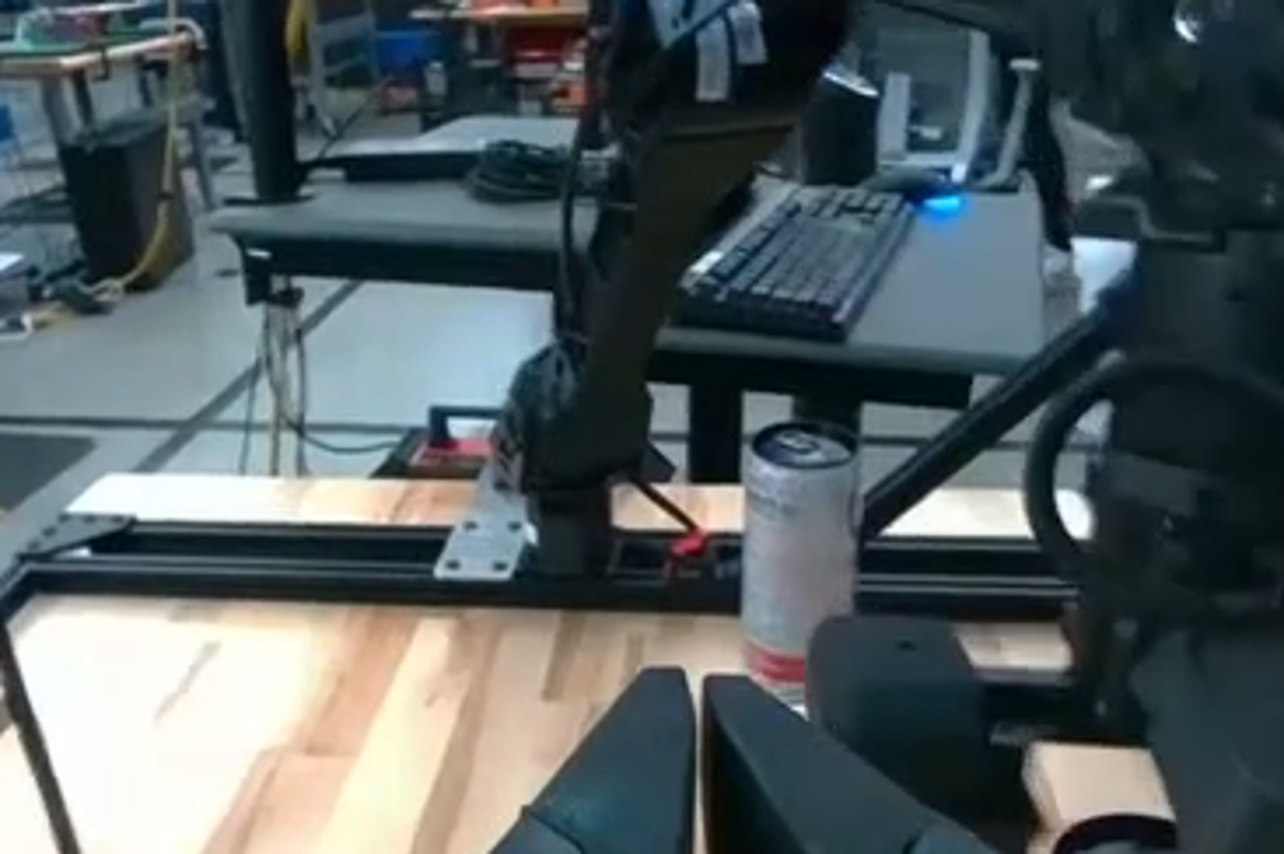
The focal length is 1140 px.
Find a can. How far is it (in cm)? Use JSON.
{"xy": [802, 456], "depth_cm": 55.0}
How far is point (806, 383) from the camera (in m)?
0.959
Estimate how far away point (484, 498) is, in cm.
80.9
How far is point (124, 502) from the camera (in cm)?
85.0
